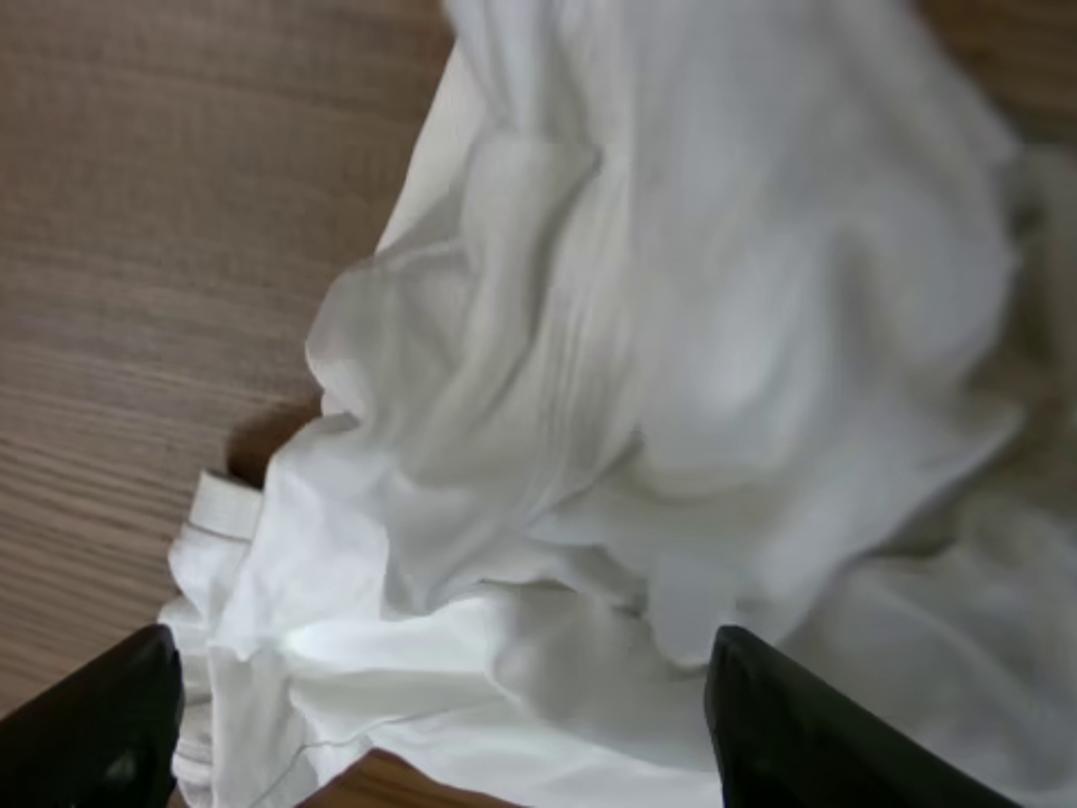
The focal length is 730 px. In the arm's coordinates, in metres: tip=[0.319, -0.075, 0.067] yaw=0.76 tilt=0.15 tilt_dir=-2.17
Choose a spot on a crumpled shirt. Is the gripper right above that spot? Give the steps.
Crumpled shirt: pixel (696, 337)
Spot straight below the gripper: (490, 436)
Gap right in the image ≈ 0.038 m
Gap up in the image ≈ 0.022 m
Image right, in the arm's axes = (cos(yaw), sin(yaw)) = (cos(0.76), sin(0.76)) = (0.725, 0.689)
Image up, in the arm's axes = (-sin(yaw), cos(yaw)) = (-0.689, 0.725)
Move = gap right * image right + gap up * image up = 0.038 * (0.725, 0.689) + 0.022 * (-0.689, 0.725) = (0.012, 0.042) m
Goal = tip + move = (0.319, -0.075) + (0.012, 0.042) = (0.331, -0.033) m
Length of the move = sqrt(0.012^2 + 0.042^2) = 0.044 m
Lined up (within 0.02 m)? 0.044 >= 0.02, so no
